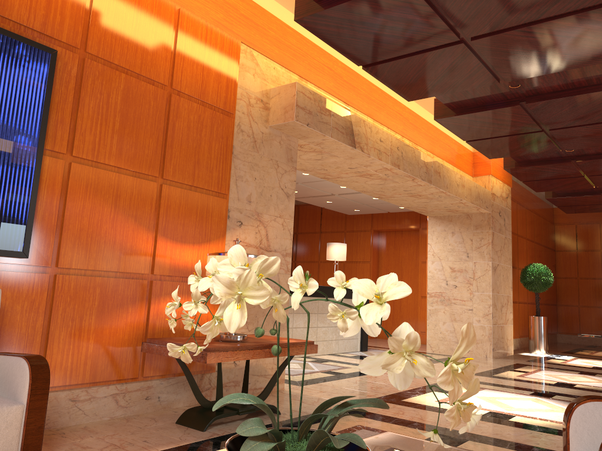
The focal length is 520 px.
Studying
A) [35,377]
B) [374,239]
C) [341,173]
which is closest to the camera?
[35,377]

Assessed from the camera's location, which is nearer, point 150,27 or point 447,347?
point 150,27

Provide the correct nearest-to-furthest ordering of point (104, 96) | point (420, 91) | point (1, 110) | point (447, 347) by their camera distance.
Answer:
point (1, 110) < point (104, 96) < point (420, 91) < point (447, 347)

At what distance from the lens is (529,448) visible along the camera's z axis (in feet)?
12.2

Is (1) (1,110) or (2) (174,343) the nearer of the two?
(1) (1,110)

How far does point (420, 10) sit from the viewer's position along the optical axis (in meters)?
4.17

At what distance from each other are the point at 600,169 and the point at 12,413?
8892mm

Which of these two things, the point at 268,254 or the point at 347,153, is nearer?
the point at 268,254

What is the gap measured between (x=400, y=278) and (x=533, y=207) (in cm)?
432

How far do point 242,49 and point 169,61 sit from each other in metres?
1.03

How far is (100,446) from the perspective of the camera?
3222mm

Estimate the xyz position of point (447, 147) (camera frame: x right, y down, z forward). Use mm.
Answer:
(2655, -1033, 9431)

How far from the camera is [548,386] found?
6.68 m

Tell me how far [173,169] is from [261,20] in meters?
2.09

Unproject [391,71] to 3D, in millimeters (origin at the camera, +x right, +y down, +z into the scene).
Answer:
(928, -1358, 5322)

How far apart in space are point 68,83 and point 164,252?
1495 mm

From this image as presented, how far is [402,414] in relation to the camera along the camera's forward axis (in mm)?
4559

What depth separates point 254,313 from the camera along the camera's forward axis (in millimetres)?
5196

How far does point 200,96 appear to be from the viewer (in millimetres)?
4742

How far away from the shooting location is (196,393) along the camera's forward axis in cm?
398

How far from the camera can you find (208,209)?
187 inches

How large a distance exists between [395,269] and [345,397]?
12.0 metres

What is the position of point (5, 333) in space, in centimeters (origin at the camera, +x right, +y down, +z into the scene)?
(-188, 82, 331)
